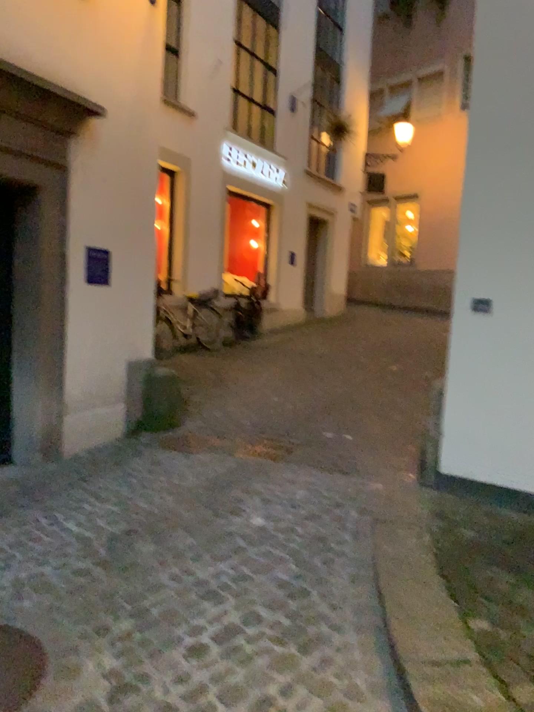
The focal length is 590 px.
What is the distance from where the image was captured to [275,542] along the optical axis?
2992 millimetres

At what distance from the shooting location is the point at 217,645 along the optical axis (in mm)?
2158

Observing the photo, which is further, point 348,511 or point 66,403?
point 66,403

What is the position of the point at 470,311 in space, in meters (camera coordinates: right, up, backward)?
(1.22, 0.22, -3.52)

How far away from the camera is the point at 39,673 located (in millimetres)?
2018

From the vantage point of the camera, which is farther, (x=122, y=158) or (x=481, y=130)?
(x=122, y=158)

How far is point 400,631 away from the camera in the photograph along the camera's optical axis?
221cm

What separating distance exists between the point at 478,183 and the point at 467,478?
5.76ft

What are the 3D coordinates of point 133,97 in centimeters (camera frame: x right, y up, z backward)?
(-109, 207, -486)

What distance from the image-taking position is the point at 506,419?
344 cm

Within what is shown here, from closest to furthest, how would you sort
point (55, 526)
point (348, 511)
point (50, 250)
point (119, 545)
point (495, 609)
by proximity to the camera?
point (495, 609), point (119, 545), point (55, 526), point (348, 511), point (50, 250)

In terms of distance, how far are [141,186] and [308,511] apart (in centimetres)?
299

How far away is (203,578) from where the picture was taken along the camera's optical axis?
8.57 feet

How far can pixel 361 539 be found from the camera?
9.93ft

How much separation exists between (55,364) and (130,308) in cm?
88

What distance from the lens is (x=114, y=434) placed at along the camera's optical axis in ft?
15.7

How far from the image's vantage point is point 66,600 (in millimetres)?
2412

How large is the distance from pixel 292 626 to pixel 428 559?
2.57ft

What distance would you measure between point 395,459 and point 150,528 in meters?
2.24

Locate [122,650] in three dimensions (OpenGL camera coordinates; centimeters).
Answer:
(-51, -108, -211)

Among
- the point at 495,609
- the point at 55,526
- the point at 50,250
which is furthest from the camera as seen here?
the point at 50,250

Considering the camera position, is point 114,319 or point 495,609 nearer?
point 495,609

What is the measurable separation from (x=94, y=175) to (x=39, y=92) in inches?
28.5
